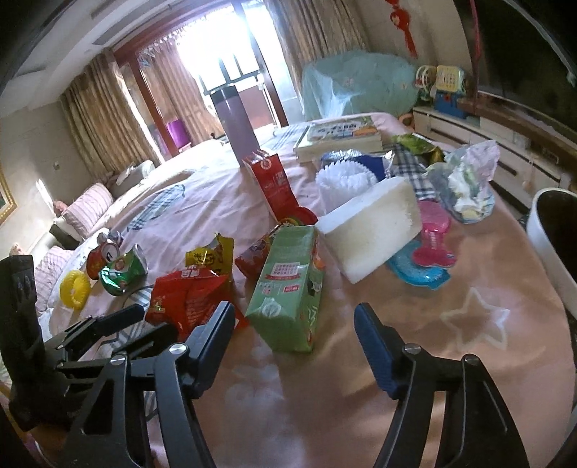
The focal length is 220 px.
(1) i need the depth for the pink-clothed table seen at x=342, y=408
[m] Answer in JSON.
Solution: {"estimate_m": 0.097}
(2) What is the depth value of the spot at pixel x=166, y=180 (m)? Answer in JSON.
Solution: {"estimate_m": 1.298}
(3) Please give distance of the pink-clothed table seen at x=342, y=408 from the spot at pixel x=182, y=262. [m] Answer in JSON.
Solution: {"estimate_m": 0.233}
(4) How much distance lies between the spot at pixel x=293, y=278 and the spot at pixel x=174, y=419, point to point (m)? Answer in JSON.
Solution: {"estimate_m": 0.101}
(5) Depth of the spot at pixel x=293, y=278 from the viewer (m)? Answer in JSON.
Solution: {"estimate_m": 0.132}
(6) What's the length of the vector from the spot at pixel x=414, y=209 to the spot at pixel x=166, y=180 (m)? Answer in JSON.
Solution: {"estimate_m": 1.557}
